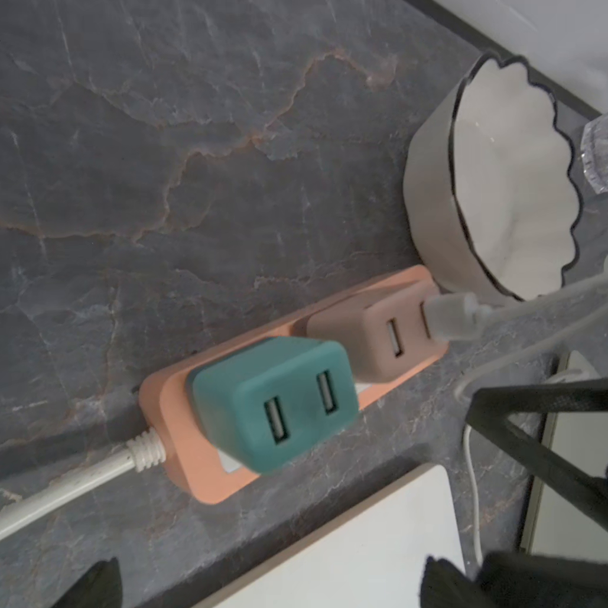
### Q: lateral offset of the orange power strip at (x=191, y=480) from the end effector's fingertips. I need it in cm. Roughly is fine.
3 to the left

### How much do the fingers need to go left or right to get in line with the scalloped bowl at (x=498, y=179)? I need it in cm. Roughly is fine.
17 to the right

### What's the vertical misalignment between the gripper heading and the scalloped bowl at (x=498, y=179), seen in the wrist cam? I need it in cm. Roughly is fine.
6 up

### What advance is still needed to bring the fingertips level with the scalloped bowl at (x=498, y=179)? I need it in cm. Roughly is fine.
25

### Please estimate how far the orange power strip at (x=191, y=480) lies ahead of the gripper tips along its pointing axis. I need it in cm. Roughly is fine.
5

